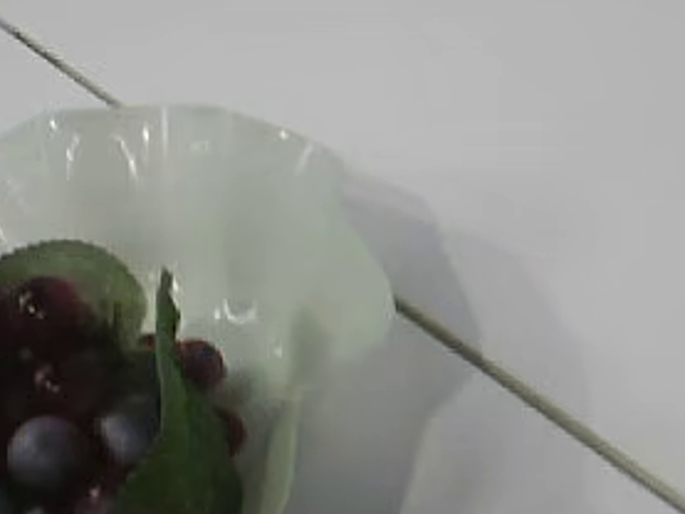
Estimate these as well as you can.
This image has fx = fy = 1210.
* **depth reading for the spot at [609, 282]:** 38.7 cm
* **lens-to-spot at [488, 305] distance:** 39.5 cm
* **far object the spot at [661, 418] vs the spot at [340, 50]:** The spot at [340, 50]
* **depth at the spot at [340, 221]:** 36.4 cm
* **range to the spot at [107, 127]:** 43.7 cm
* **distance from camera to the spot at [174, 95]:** 54.3 cm
